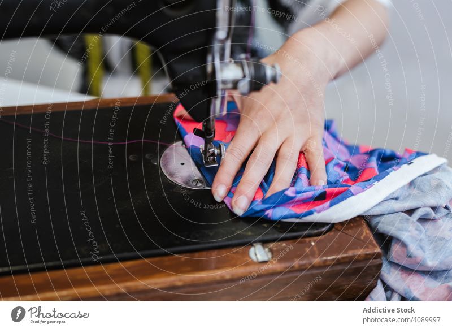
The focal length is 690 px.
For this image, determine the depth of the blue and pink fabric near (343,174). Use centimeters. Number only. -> 64.4
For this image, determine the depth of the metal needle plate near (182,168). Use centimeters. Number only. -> 63.8
